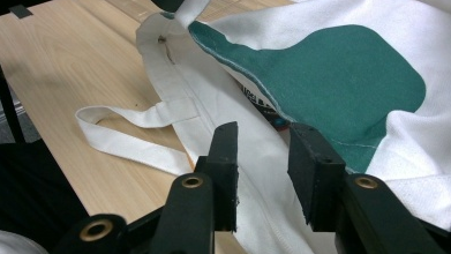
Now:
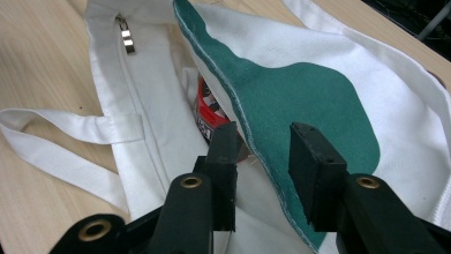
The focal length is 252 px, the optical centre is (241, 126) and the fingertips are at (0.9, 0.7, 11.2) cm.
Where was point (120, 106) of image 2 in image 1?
[174, 94]
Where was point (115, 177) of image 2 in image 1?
[179, 153]
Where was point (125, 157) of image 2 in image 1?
[185, 132]
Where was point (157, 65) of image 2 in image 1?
[200, 61]
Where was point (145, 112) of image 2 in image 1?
[196, 95]
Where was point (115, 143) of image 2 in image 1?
[175, 122]
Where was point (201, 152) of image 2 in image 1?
[254, 118]
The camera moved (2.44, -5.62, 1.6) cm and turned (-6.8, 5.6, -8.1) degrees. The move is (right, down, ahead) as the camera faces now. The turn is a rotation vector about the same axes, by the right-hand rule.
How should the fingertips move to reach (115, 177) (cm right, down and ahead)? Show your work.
Match in image 1: (179, 153)
Lens distortion: small
With the camera's turn undone = (179, 153) rotated by (6.8, -5.6, 8.1) degrees = (151, 112)
Shift in y = 112 - 177 = -65 px
Pixels from centre = 112 - 126 = -14 px
Depth = (focal length * move down - pixels from centre * move ahead) / shift = (252 * (-5.62) - (-14) * 1.6) / (-65) = (-1416.24 - (-22.4)) / (-65) = -1393.84 / (-65) = 21.4 cm
Right of the camera = (x - centre x) * depth / focal length = (115 - 241) * 21.4 / 252 = -10.7 cm
Down from the camera = (y - centre y) * depth / focal length = (177 - 126) * 21.4 / 252 = 4.3 cm
Offset = (right, down, depth) - fingertips = (-10.7, 4.3, 21.4) - (0.9, 0.7, 11.2) = (-11.6, 3.6, 10.2) cm
Would the fingertips close on that exact spot? no
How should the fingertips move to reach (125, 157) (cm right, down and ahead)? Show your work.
Match in image 1: (185, 132)
Lens distortion: small
With the camera's turn undone = (185, 132) rotated by (6.8, -5.6, 8.1) degrees = (160, 92)
Shift in y = 92 - 157 = -65 px
Pixels from centre = 92 - 126 = -34 px
Depth = (focal length * move down - pixels from centre * move ahead) / shift = (252 * (-5.62) - (-34) * 1.6) / (-65) = (-1416.24 - (-54.4)) / (-65) = -1361.84 / (-65) = 21.0 cm
Right of the camera = (x - centre x) * depth / focal length = (125 - 241) * 21.0 / 252 = -9.7 cm
Down from the camera = (y - centre y) * depth / focal length = (157 - 126) * 21.0 / 252 = 2.6 cm
Offset = (right, down, depth) - fingertips = (-9.7, 2.6, 21.0) - (0.9, 0.7, 11.2) = (-10.6, 1.9, 9.8) cm
Would the fingertips close on that exact spot? no
